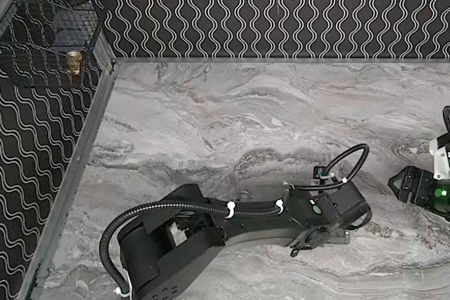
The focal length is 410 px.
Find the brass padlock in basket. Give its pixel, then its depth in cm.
(74, 58), 82.8 cm
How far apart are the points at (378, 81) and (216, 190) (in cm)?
54.4
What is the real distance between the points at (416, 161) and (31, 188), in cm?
88.3
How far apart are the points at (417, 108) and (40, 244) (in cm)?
97.9
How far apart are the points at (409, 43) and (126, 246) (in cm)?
97.8
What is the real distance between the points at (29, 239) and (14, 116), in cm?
27.7
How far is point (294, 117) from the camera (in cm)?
109.5
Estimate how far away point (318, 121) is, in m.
1.089
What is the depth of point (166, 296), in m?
0.483
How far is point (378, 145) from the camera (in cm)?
104.4
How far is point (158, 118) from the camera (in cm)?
109.8
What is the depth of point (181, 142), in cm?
105.1
